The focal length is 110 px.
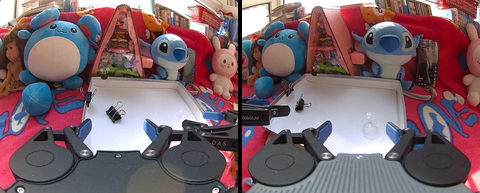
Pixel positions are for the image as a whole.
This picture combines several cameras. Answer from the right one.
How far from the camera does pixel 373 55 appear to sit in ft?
0.923

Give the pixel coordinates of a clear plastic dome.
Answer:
(368, 121)

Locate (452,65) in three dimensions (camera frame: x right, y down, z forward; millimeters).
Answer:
(328, -110, 301)

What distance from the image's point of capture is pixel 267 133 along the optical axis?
0.608 ft

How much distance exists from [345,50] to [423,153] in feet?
1.024

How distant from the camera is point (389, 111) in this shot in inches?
9.84

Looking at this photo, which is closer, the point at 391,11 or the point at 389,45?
the point at 389,45

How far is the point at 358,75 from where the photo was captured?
338mm

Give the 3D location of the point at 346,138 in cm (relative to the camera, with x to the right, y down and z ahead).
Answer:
(-2.5, 7.6, 19.7)

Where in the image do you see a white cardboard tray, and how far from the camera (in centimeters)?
(401, 105), 22.8 centimeters

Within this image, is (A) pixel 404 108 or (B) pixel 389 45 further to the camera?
(B) pixel 389 45

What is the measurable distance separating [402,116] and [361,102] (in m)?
0.108

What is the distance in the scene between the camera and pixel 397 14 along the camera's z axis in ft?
0.982

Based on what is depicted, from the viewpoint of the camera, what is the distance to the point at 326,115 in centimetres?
24.1

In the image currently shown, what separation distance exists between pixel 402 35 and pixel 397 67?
90 mm

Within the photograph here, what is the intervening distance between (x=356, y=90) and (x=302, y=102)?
147mm

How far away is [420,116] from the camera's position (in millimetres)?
232

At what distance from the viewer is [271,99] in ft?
0.925

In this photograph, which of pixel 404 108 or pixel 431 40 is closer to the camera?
pixel 404 108
